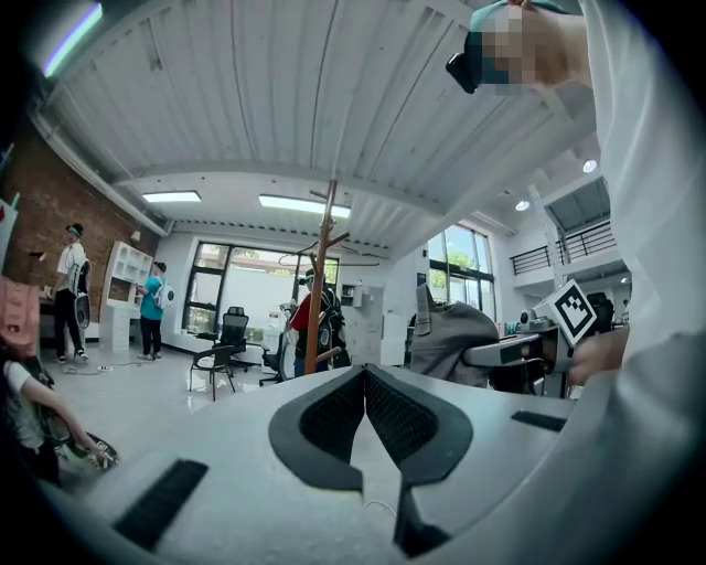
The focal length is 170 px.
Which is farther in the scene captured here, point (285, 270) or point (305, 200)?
point (285, 270)

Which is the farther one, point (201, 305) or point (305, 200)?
point (201, 305)

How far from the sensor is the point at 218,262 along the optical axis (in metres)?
3.339

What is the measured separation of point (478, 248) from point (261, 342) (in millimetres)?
7664

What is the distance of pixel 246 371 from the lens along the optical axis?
2.533 metres

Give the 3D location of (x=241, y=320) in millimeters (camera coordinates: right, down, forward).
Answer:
(-2215, 733, 2790)

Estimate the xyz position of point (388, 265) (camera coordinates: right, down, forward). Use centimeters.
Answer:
(78.8, -41.7, 401.0)

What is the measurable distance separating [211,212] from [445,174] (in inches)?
165.16

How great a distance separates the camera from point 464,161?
1.476 m

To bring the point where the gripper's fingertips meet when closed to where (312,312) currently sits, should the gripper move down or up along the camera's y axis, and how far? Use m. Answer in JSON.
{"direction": "down", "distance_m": 0.050}

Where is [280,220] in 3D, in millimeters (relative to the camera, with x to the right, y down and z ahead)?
(-1513, -1247, 3052)

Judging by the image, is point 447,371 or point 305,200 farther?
point 305,200

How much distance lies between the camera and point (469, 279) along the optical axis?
5088 millimetres

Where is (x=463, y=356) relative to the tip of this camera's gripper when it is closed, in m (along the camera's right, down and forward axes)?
(0.133, 0.045, 0.077)

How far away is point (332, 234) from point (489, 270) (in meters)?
6.049

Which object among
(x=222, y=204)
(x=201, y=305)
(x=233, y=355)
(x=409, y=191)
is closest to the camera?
(x=409, y=191)

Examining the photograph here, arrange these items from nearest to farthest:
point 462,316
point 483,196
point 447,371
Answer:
point 447,371
point 462,316
point 483,196

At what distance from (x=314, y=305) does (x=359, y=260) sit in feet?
11.076

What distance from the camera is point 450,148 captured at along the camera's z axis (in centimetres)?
136.1

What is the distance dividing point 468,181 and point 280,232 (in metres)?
3.593

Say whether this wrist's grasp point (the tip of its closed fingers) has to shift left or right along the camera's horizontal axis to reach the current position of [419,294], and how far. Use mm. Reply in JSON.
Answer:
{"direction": "right", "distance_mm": 99}

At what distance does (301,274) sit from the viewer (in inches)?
148.08

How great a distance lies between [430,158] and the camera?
154.4 centimetres

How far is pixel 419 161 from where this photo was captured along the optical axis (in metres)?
1.616

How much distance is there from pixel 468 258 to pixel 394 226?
3.885 meters

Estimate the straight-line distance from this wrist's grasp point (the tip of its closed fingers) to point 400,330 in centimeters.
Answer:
333.3

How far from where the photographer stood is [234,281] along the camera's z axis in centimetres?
337.9
